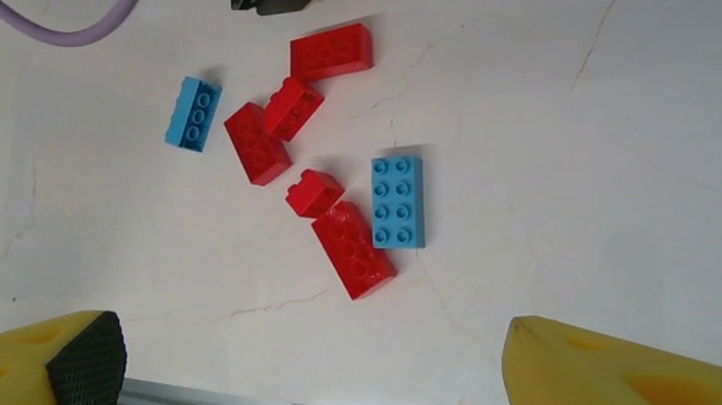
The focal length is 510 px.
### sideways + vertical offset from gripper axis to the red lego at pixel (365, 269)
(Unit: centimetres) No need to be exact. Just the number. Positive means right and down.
4, 16

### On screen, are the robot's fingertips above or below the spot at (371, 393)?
above

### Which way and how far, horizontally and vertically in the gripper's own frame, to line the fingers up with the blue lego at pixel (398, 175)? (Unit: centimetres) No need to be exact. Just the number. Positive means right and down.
6, 10

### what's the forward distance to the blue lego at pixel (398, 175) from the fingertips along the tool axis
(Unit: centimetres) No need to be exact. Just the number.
24

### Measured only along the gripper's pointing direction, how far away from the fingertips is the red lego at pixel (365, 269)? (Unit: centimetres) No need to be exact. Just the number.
21

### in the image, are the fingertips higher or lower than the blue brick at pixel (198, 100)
lower

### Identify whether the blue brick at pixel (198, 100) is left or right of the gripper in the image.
left

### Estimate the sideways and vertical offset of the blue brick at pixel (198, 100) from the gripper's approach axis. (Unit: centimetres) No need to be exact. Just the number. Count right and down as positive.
-10, 9

